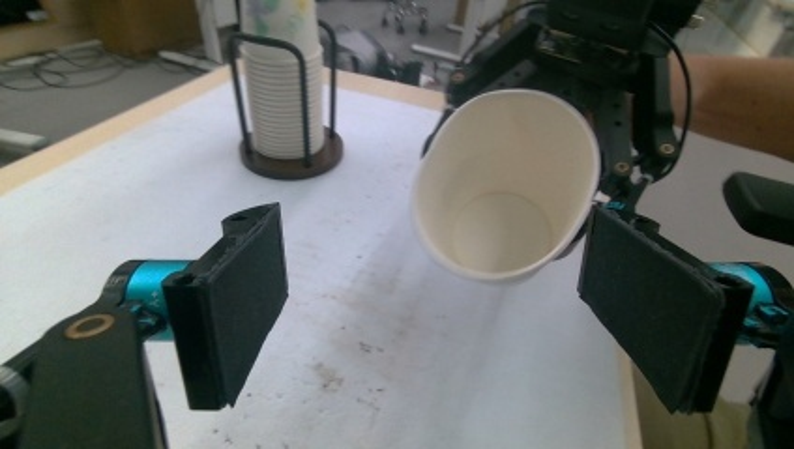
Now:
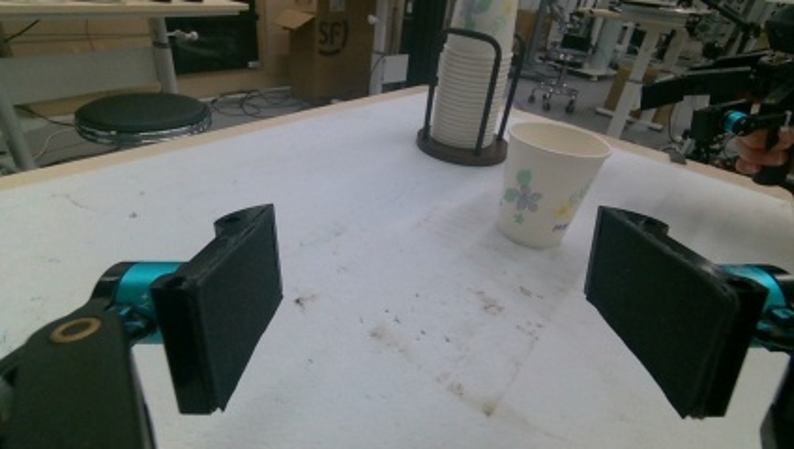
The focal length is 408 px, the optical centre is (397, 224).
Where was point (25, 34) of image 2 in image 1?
out of view
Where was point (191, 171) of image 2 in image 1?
out of view
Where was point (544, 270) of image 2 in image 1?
[383, 310]
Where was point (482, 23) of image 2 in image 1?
[275, 25]
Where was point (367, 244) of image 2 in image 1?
hidden
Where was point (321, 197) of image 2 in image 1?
hidden
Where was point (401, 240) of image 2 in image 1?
hidden
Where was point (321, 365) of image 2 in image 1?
out of view
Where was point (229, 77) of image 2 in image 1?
[4, 36]
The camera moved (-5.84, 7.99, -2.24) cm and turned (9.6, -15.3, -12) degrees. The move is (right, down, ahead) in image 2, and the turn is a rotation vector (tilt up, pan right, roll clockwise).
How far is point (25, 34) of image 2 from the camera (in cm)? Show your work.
Match in image 1: out of view, so can't triangulate
Estimated depth ≈ 162.1 cm
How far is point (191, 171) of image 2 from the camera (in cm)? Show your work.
Match in image 1: out of view, so can't triangulate
Estimated depth ≈ 36.3 cm
